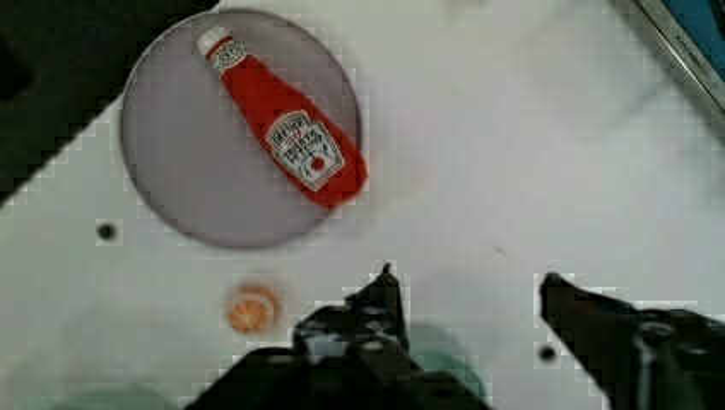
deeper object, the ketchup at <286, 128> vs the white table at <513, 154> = The white table
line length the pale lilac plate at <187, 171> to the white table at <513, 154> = 327 mm
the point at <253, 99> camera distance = 474 mm
